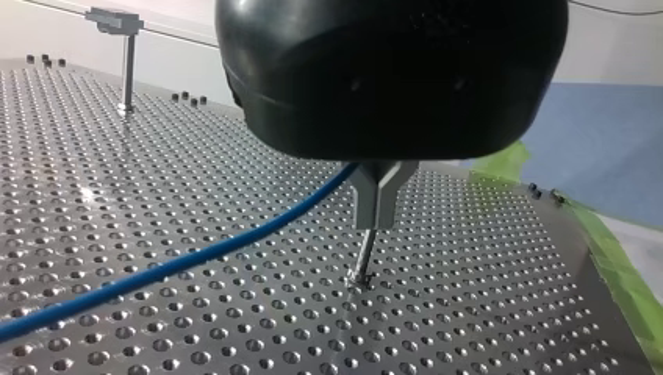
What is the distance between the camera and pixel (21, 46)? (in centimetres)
About 126.5 centimetres.
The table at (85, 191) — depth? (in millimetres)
About 365 millimetres.
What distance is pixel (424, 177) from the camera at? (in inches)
About 23.6 inches.
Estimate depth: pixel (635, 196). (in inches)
About 32.1 inches.
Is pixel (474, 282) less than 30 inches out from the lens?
Yes.
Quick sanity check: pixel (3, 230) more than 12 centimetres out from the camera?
Yes.
